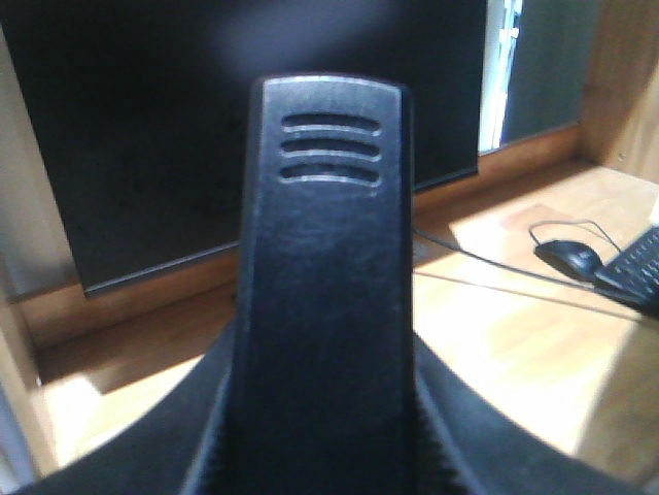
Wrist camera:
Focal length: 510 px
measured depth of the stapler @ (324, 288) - 9.4 cm.
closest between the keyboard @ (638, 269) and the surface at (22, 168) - The surface at (22, 168).
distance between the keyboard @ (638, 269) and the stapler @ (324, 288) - 79.1 cm.
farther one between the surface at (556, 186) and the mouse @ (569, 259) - The surface at (556, 186).
